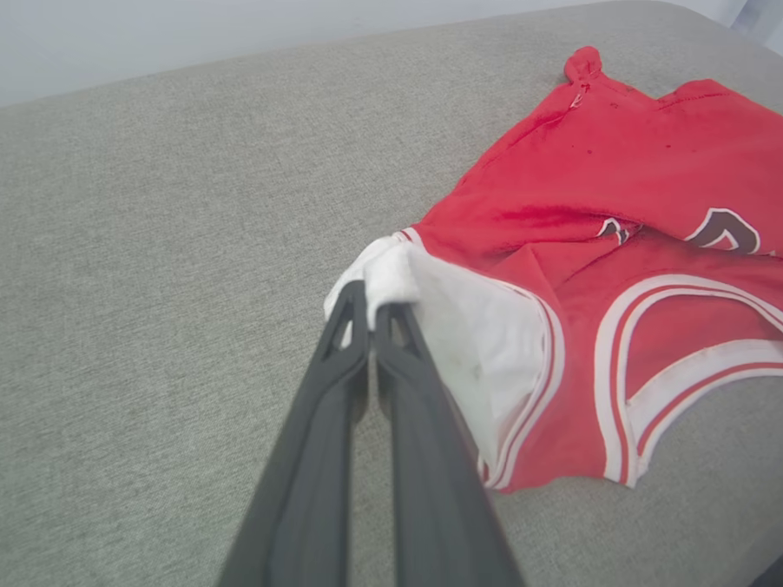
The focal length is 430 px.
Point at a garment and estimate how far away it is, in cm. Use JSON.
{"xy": [616, 281], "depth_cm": 24.9}
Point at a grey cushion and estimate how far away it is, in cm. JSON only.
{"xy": [103, 236], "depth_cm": 25.0}
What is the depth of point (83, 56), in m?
0.48
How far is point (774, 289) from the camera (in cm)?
25.6
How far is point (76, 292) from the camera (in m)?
0.23
